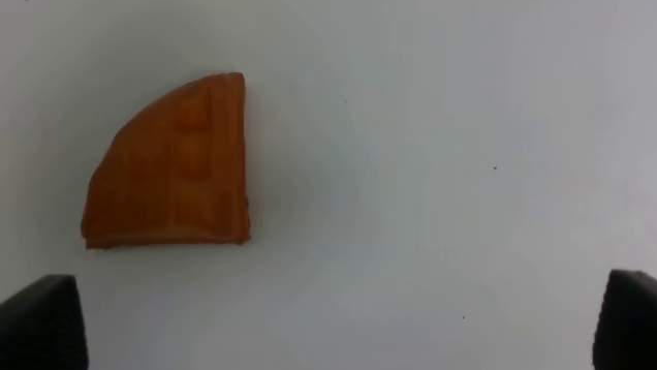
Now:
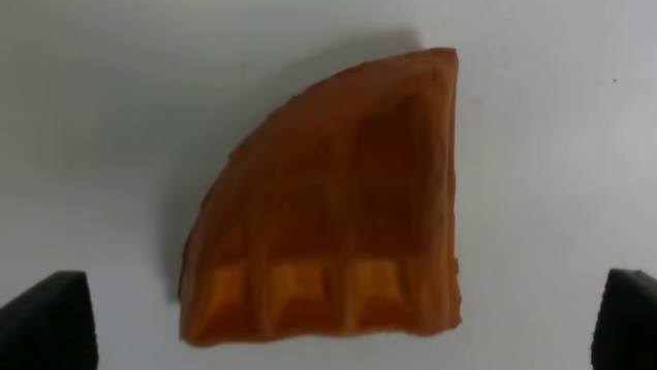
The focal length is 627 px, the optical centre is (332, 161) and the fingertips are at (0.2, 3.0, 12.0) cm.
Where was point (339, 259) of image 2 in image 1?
[167, 184]
